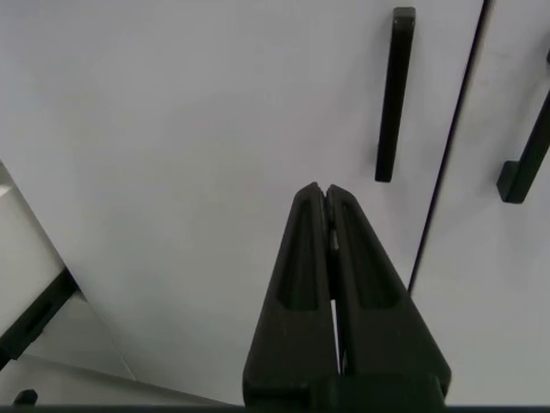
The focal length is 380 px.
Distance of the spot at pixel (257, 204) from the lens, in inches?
The spot at pixel (257, 204) appears at a camera distance of 12.6 inches.

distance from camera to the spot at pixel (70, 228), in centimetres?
The estimated depth of the spot at pixel (70, 228) from the camera is 40.4 centimetres.

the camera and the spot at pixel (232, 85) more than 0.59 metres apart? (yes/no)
No.

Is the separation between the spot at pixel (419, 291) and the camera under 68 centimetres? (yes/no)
Yes.

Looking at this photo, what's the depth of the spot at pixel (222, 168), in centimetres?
The spot at pixel (222, 168) has a depth from the camera of 30.0 centimetres.

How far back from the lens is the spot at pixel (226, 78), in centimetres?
The spot at pixel (226, 78) has a depth from the camera of 24.5 centimetres.

